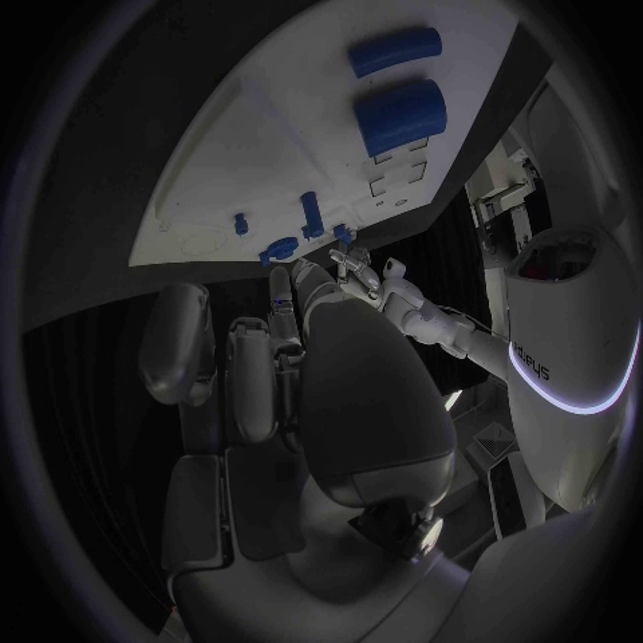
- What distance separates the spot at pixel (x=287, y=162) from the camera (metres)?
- approx. 0.120 metres
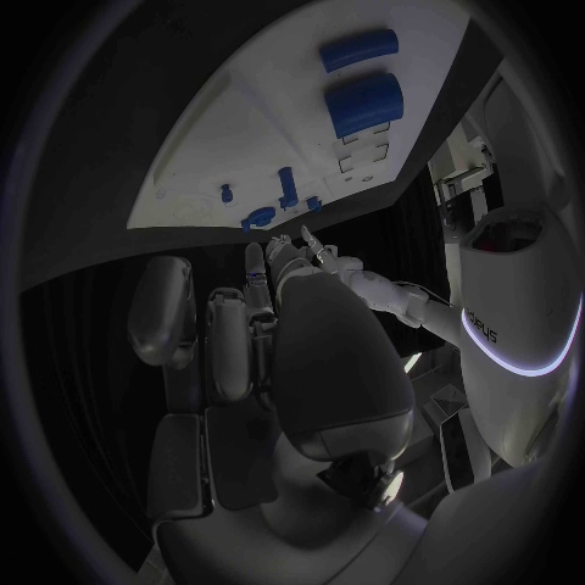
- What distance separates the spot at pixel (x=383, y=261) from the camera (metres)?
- approx. 1.198 metres
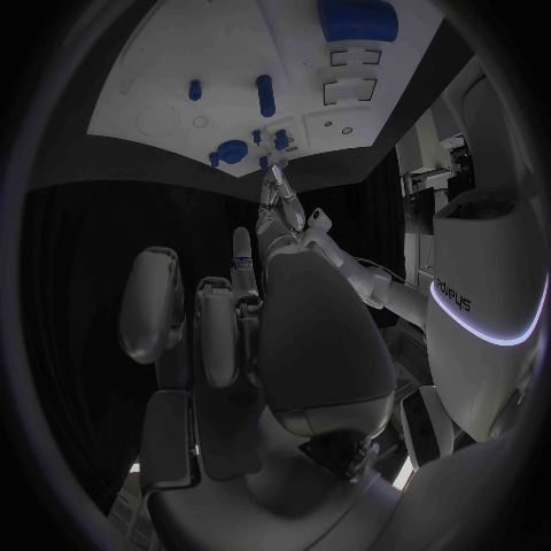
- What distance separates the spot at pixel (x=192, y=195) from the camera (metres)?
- approx. 0.429 metres
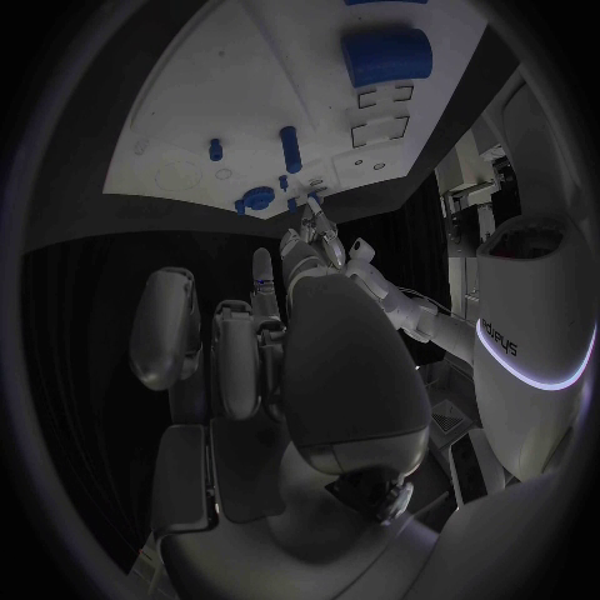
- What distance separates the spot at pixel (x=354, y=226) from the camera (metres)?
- approx. 1.132 metres
